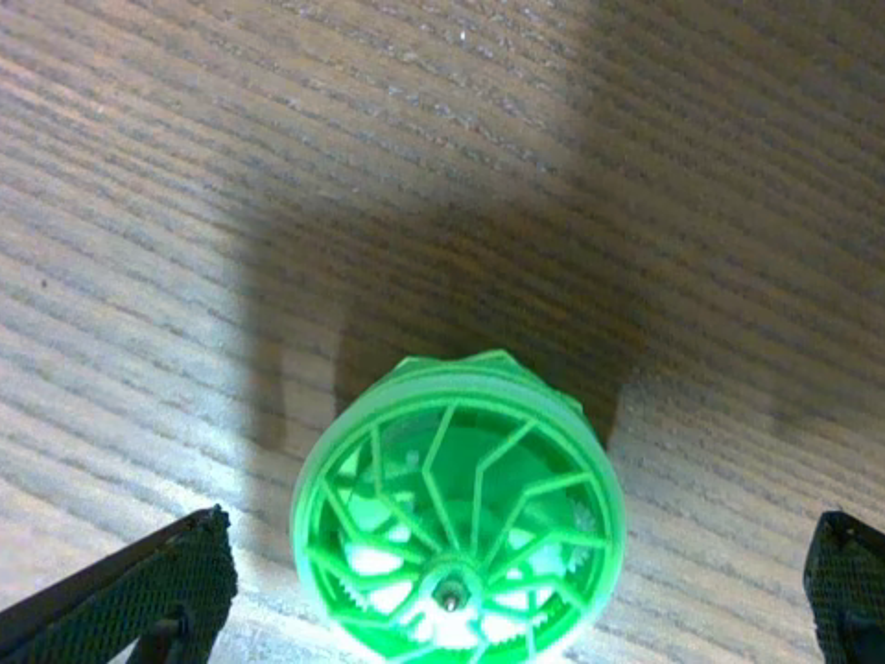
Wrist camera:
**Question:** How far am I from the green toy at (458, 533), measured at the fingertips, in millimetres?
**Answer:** 11

